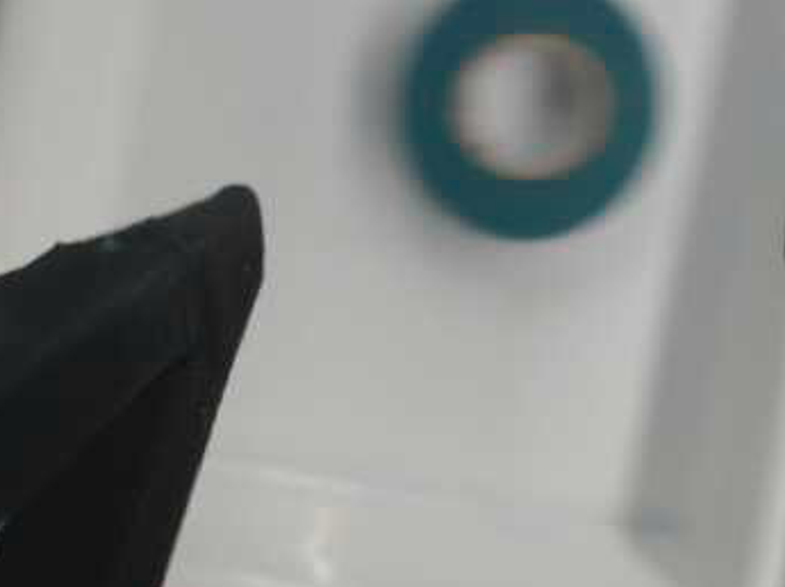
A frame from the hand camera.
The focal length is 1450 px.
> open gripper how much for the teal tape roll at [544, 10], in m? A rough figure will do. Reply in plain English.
The breadth of the teal tape roll at [544, 10] is about 0.07 metres.
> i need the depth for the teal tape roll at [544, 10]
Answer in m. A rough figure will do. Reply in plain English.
The teal tape roll at [544, 10] appears at a camera distance of 0.38 metres.
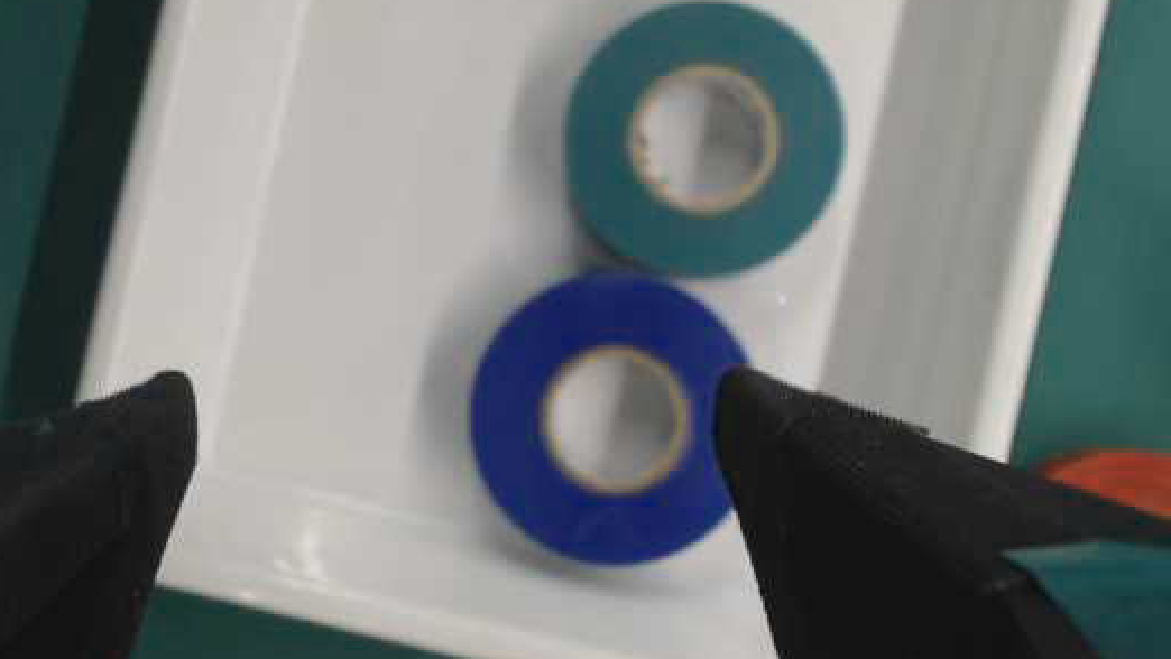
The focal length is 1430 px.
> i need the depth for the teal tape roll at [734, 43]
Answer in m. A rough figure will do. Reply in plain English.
The teal tape roll at [734, 43] appears at a camera distance of 0.36 metres.
